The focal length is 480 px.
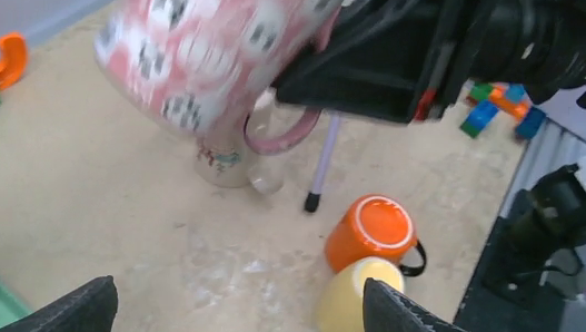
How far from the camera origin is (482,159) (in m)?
0.788

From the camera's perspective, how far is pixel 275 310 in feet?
1.794

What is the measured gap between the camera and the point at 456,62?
27.2cm

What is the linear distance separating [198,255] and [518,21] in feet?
1.359

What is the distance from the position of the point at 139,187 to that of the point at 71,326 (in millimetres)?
518

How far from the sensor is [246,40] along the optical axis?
21.2 cm

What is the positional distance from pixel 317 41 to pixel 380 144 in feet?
1.681

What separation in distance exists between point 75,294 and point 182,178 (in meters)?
0.516

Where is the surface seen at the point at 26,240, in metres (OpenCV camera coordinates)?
(-0.306, 0.084, 0.522)

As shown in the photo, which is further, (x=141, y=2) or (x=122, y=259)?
(x=122, y=259)

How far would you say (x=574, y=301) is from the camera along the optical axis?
65.2 centimetres

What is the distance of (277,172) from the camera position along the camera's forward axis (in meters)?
0.628

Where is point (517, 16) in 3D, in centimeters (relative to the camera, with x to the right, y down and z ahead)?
(12.6, -8.3, 28.4)

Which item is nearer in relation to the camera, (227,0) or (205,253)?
(227,0)

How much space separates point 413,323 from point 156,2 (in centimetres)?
16.9

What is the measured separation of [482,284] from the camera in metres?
0.632

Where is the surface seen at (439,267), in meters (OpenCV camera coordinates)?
(0.195, 0.137, 0.640)

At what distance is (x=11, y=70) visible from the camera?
63.7cm

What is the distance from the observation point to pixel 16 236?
0.521 m

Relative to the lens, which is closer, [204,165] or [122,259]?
[122,259]

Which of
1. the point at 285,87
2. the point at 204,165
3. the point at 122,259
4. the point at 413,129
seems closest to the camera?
the point at 285,87

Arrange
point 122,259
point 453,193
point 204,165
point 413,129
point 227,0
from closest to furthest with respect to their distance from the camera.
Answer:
1. point 227,0
2. point 122,259
3. point 204,165
4. point 453,193
5. point 413,129

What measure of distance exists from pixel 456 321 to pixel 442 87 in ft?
1.342
